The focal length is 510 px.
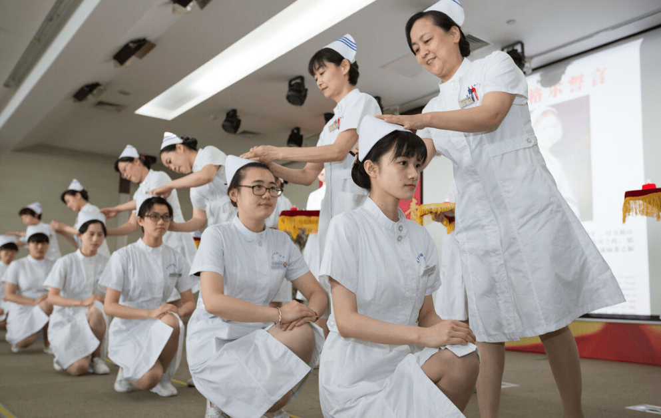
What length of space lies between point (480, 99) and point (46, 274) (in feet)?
16.9

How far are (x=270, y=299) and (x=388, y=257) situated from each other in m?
0.79

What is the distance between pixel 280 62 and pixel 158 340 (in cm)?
379

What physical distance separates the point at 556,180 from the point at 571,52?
1297 millimetres

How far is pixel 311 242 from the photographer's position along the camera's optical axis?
3.62 meters

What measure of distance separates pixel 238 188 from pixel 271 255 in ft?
0.95

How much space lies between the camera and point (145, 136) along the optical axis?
8430 mm

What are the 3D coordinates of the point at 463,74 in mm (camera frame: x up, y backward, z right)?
(485, -1856, 481)

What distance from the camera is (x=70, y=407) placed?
2367 millimetres

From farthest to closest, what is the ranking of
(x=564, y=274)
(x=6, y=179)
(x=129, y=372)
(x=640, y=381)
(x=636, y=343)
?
1. (x=6, y=179)
2. (x=636, y=343)
3. (x=640, y=381)
4. (x=129, y=372)
5. (x=564, y=274)

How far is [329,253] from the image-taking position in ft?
4.22

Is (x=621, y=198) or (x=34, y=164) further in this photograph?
(x=34, y=164)

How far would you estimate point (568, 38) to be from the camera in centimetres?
479

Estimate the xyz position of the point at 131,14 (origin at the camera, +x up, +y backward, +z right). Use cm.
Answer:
(166, -437, -169)

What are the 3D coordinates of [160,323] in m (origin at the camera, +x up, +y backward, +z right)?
(-0.57, -2.57, -0.85)

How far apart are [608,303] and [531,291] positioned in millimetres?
226

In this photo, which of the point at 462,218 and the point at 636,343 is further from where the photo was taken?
the point at 636,343

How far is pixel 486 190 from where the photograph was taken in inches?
68.9

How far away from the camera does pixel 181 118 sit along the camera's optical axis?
24.7 ft

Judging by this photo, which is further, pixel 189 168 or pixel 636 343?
pixel 636 343

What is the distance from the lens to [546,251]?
1.62 metres

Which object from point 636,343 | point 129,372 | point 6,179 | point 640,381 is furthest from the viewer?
point 6,179

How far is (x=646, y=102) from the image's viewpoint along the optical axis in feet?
14.4
